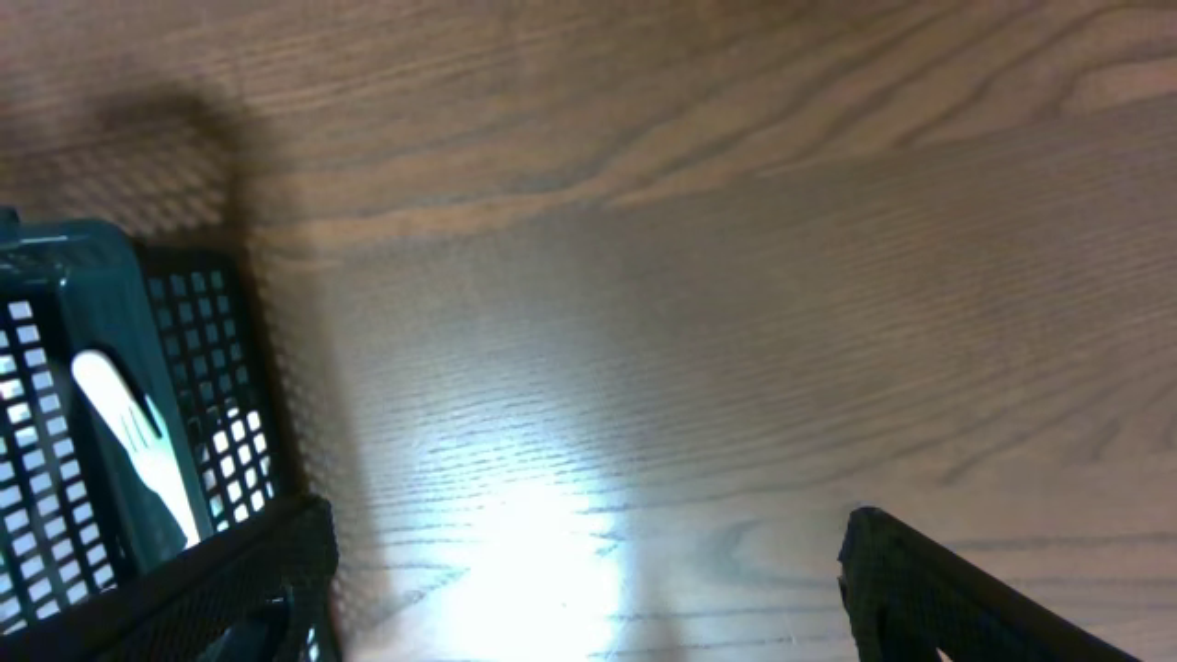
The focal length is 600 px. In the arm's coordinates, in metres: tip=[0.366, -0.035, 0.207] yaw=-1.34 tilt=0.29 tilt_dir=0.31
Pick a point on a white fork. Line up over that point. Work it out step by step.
White fork: pixel (144, 442)
Going straight down, the gripper lands at: (595, 336)
Gap right in the image ~ -0.238 m
Gap up in the image ~ -0.057 m
Image right, in the arm's axes = (cos(yaw), sin(yaw)) = (cos(-1.34), sin(-1.34)) = (0.229, -0.973)
Image up, in the arm's axes = (-sin(yaw), cos(yaw)) = (0.973, 0.229)
Move = gap right * image right + gap up * image up = -0.238 * (0.229, -0.973) + (-0.057) * (0.973, 0.229) = (-0.110, 0.219) m
New position = tip + move = (0.366, -0.035) + (-0.110, 0.219) = (0.256, 0.184) m
Length of the move = sqrt((-0.110)**2 + 0.219**2) = 0.245 m
Already lined up (within 0.02 m)? 0.245 >= 0.02, so no
